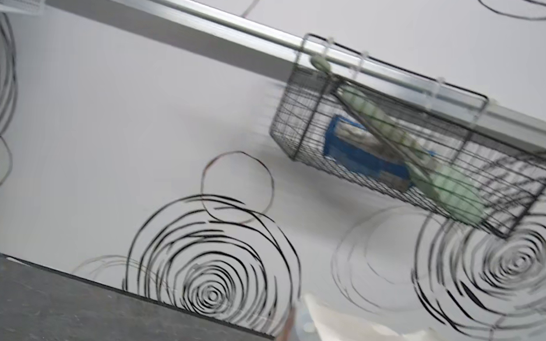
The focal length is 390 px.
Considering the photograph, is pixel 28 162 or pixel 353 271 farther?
pixel 353 271

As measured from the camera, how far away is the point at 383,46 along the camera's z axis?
24.44 inches

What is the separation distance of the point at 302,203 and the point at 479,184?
0.26 meters

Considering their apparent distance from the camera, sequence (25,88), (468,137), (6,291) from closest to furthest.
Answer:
1. (6,291)
2. (25,88)
3. (468,137)

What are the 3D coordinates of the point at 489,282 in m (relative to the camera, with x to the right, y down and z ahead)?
(0.351, 0.186, 0.762)

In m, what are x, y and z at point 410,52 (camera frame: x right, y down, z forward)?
(0.172, -0.142, 0.628)

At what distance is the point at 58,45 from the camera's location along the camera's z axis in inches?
21.51

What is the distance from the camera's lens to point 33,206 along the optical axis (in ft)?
1.92

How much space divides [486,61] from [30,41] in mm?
637

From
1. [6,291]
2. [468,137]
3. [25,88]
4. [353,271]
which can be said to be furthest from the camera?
[353,271]

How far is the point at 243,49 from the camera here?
1.947 ft

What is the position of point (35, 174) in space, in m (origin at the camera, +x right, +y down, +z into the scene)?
(-0.388, 0.002, 0.578)

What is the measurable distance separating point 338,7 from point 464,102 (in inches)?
8.01

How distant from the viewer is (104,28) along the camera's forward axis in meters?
0.55

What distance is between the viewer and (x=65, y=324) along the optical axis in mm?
476

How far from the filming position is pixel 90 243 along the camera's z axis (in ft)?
2.02

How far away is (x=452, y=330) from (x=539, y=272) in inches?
6.18

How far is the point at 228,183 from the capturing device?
64.5 cm

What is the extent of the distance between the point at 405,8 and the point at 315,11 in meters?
0.12

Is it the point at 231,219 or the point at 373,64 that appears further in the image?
the point at 231,219

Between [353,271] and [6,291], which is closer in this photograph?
[6,291]

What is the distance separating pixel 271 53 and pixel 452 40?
24.6cm

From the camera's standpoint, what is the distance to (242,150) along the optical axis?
636mm
